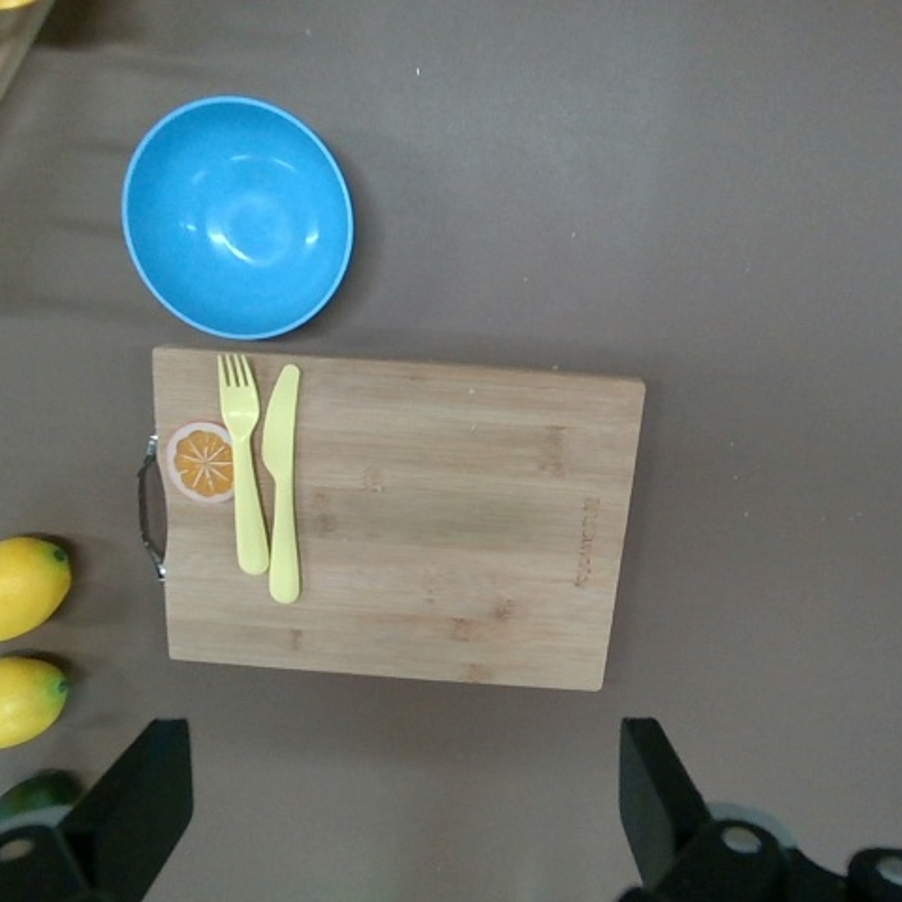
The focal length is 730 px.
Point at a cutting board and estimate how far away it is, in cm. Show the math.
Pixel: (401, 521)
Edges: (166, 501), (625, 535)
Span in the image = √((625 - 166)² + (535 - 501)²) = 460 px
Real span ≈ 32.5 cm
Depth = focal length · real span / span in the image = 730 · 32.5 / 460 = 51.6 cm
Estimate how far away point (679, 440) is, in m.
0.51
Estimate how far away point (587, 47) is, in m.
0.44
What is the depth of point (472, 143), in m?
0.46
